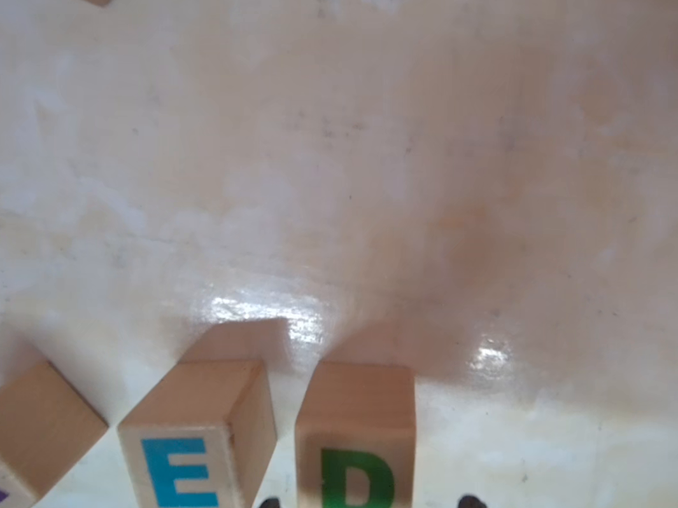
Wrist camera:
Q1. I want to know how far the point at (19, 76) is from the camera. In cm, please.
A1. I'd estimate 12.0 centimetres.

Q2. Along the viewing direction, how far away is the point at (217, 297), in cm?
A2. About 12.7 centimetres from the camera.

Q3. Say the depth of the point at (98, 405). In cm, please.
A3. Looks like 14.1 centimetres.

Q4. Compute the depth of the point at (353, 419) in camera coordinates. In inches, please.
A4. It's roughly 4.0 inches from the lens.

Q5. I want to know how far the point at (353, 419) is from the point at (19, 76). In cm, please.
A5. Roughly 12.0 centimetres.

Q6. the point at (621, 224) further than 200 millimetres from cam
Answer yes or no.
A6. no

